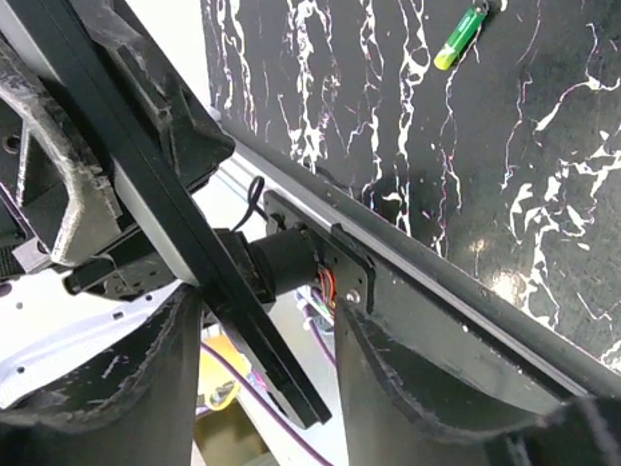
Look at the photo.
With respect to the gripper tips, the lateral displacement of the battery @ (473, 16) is 11.1 cm right.
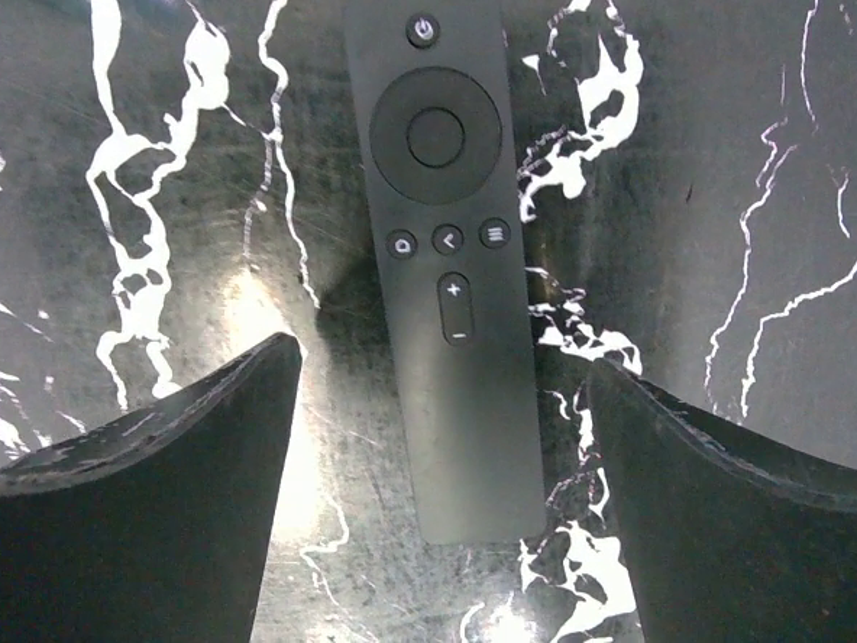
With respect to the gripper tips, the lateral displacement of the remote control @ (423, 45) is 0.4 cm left.
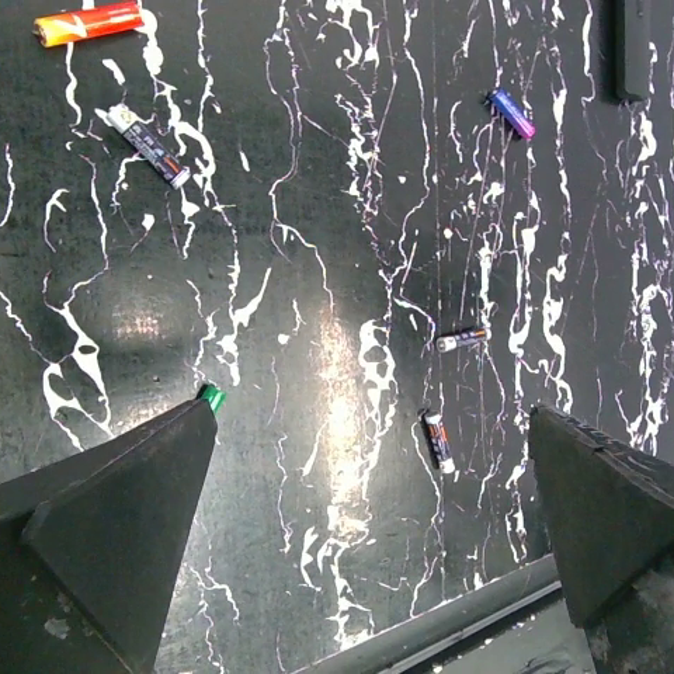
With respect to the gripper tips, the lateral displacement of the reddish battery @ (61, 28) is 13.0 cm left.
